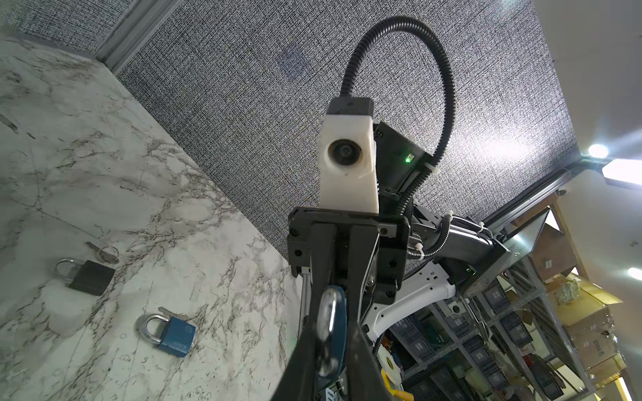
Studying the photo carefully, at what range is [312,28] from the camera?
1.889 ft

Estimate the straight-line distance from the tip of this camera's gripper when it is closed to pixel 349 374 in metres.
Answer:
0.026

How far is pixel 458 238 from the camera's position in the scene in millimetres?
359

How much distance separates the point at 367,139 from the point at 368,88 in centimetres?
57.0

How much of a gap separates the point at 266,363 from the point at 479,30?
0.892m

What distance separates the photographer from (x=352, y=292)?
0.133m

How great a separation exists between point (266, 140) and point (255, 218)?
229 millimetres

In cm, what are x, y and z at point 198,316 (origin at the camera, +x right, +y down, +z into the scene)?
(-19.9, 15.6, 33.7)

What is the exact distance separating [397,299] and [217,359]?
1.061 ft

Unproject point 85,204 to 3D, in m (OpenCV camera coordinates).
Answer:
(-0.327, -0.001, 0.298)

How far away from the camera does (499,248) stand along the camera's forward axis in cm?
39.3

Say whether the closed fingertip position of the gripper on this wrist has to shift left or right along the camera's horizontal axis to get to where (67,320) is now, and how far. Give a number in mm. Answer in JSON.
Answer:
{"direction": "left", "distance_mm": 259}

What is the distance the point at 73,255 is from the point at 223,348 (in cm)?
21.5

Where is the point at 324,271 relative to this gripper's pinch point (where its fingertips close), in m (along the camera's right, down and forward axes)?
(-0.003, -0.011, 0.051)

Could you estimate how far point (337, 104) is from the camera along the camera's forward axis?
14.9cm

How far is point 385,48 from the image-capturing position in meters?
0.601

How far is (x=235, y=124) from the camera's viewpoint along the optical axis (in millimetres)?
626

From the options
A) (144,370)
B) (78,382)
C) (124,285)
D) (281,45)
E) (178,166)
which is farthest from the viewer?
(281,45)

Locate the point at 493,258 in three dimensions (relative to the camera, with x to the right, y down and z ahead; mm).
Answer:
(287, 87, 396)

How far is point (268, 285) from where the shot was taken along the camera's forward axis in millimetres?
527

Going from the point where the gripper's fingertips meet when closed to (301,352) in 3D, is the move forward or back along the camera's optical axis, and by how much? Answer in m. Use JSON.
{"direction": "back", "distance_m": 0.022}

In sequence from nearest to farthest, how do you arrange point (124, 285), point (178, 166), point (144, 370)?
1. point (144, 370)
2. point (124, 285)
3. point (178, 166)

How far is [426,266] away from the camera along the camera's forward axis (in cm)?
46.5

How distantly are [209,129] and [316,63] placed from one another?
339 millimetres

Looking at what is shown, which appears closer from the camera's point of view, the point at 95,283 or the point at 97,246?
the point at 95,283

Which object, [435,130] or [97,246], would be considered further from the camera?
[435,130]

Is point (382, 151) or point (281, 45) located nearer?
point (382, 151)
